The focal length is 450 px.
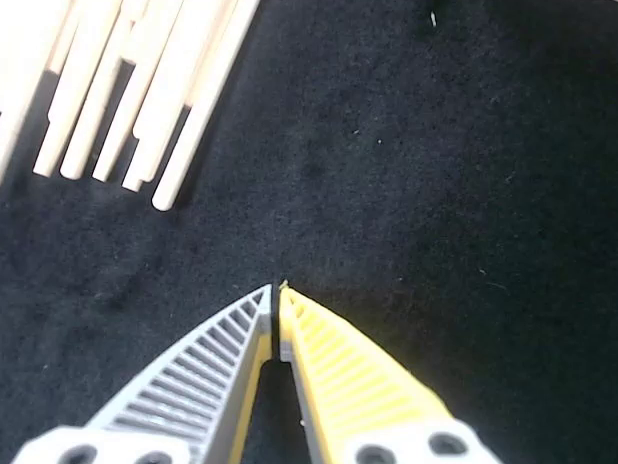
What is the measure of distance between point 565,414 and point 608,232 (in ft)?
0.19

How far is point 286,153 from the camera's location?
0.499 ft

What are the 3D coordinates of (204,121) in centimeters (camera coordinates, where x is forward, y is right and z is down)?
(15.5, -3.6, -3.8)

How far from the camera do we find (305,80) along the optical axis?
152mm

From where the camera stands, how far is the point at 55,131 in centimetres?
16.1

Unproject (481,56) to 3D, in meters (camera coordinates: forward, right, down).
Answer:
(0.146, 0.055, -0.056)

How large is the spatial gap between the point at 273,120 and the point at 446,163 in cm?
5.9

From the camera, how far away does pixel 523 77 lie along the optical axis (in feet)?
0.48

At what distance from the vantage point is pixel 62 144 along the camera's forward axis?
0.16m

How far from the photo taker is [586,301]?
0.14m

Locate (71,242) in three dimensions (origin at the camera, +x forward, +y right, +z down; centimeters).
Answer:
(16.4, -8.6, 0.4)

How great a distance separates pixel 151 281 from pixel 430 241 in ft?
0.31

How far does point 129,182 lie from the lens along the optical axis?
16.0 cm

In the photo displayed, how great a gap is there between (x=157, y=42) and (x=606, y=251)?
161 mm

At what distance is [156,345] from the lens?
0.15 metres

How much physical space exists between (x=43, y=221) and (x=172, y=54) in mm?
76

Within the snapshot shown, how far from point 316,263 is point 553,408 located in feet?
0.28

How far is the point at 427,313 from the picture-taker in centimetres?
14.3
